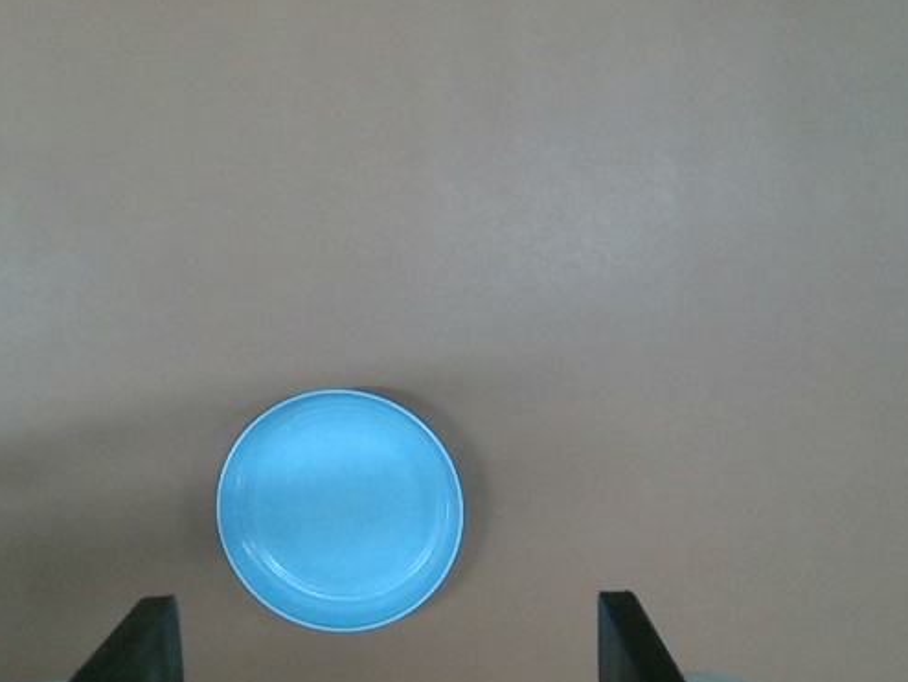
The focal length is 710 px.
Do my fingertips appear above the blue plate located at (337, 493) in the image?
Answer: No
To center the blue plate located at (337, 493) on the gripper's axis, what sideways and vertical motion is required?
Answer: Left 6.8 cm and down 11.1 cm
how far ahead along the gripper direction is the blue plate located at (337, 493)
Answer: 41.1 cm
